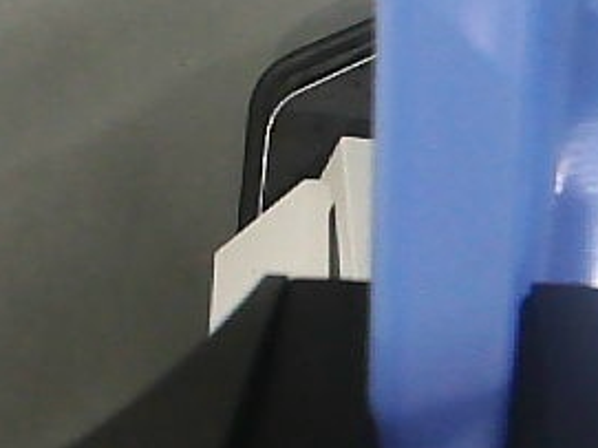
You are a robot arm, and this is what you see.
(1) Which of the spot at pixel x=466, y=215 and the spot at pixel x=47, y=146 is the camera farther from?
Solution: The spot at pixel x=47, y=146
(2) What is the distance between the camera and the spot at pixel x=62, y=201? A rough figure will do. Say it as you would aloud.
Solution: One hundred seven centimetres
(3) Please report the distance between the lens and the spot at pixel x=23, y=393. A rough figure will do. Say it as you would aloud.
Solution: One hundred ten centimetres
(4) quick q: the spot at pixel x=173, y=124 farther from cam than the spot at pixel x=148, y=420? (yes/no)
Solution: Yes
